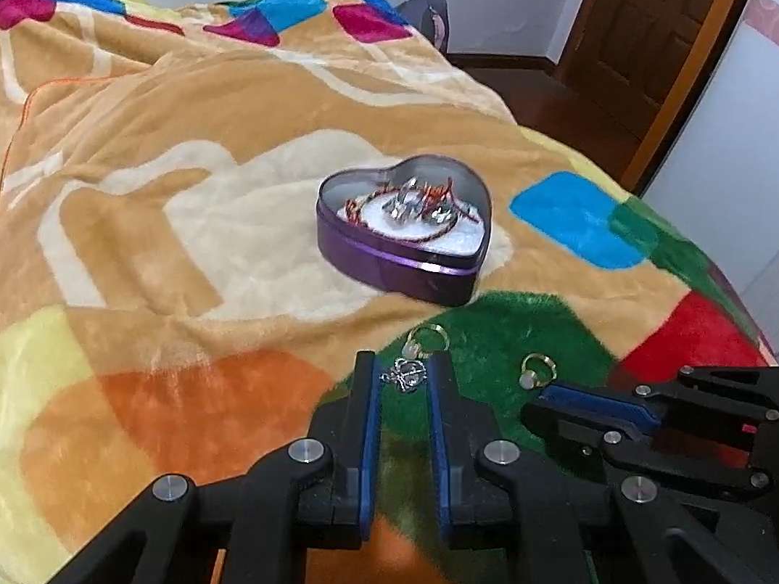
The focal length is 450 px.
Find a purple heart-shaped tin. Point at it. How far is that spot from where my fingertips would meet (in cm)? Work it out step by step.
Where the fingertips would meet: at (405, 370), depth ≈ 13.1 cm
Purple heart-shaped tin: at (383, 262), depth ≈ 22.4 cm
Forward = object depth − fingertip depth = 22.4 − 13.1 = 9.3 cm
Right of the fingertips ≈ -1.1 cm
Down from the fingertips ≈ -3.1 cm
Distance = √(forward² + right² + down²) = √(9.3² + (-1.1)² + (-3.1)²) = 9.9 cm
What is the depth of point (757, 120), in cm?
83.6
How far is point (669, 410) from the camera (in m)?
0.164
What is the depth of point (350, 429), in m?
0.086
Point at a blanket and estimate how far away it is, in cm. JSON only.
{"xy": [121, 138], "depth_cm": 26.4}
